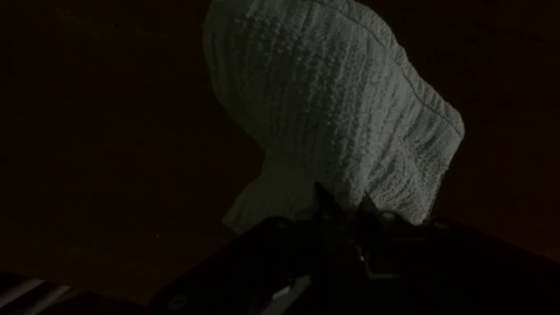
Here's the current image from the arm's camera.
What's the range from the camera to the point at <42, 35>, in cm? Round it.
It's about 38 centimetres away.
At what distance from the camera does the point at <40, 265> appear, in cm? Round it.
48 centimetres from the camera.
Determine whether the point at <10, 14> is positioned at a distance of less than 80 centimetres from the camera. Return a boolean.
true
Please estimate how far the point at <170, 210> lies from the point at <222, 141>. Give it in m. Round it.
Estimated: 0.12 metres.
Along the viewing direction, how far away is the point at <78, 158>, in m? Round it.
Maybe 0.42 metres.
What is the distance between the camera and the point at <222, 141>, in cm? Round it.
40 centimetres from the camera.
